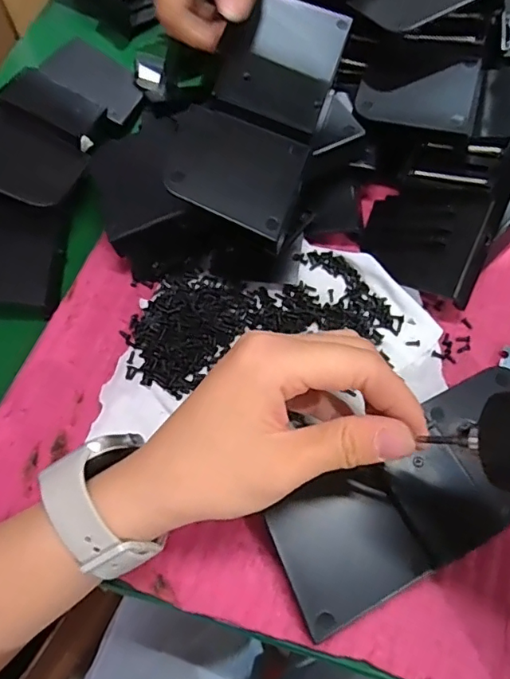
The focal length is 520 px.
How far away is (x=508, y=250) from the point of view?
0.341m

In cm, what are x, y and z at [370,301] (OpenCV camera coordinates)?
(7.2, -2.4, 32.1)

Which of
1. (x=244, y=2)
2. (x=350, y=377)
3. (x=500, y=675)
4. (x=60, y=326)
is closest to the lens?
(x=350, y=377)

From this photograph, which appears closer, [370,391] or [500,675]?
[370,391]

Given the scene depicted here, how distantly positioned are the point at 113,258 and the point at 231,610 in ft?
0.732

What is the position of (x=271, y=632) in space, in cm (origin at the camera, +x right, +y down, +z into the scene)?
(0.8, 14.3, 24.9)

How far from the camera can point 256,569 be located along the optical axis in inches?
10.32

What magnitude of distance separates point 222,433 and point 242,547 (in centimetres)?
9.5

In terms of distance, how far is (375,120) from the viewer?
1.061 feet

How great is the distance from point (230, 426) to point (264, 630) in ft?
0.390

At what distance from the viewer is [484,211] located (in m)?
0.309

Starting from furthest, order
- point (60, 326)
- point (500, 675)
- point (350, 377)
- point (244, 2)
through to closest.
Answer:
point (60, 326), point (244, 2), point (500, 675), point (350, 377)

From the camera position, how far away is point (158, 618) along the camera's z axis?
454 millimetres

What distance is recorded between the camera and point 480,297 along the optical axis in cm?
32.6

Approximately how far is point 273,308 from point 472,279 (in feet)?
0.395

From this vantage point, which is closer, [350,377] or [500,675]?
[350,377]

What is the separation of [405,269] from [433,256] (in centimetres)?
1.8

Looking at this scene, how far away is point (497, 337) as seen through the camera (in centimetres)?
31.2

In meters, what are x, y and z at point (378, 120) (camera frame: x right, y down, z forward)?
(0.076, -0.135, 0.323)

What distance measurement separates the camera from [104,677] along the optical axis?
0.443m

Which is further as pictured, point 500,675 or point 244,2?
point 244,2

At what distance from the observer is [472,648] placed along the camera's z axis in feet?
0.797

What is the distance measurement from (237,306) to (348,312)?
2.69 inches
